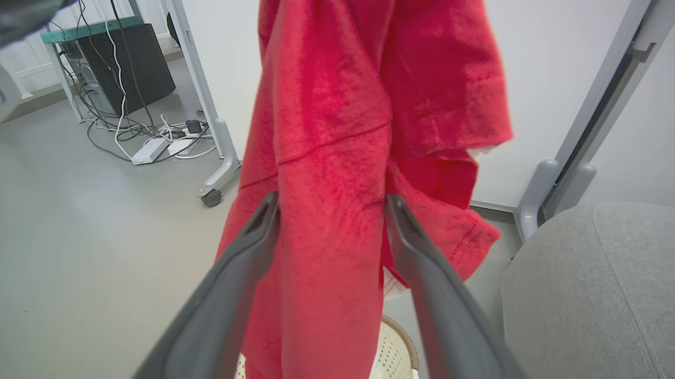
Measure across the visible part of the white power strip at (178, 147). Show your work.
Real size ~ 12.5 cm
Edge pixels: (168, 150), (195, 144)
Size in pixels = sqrt((195 - 168)**2 + (150 - 144)**2) = 28 px
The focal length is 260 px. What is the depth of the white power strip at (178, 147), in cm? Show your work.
Depth = focal length * real size / size in pixels = 260 * 12.5 / 28 = 116.1 cm
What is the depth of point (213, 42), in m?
0.702
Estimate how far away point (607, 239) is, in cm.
29.8
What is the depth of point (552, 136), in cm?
56.2
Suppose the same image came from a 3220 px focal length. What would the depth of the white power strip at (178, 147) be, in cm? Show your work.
Depth = focal length * real size / size in pixels = 3220 * 12.5 / 28 = 1437.5 cm
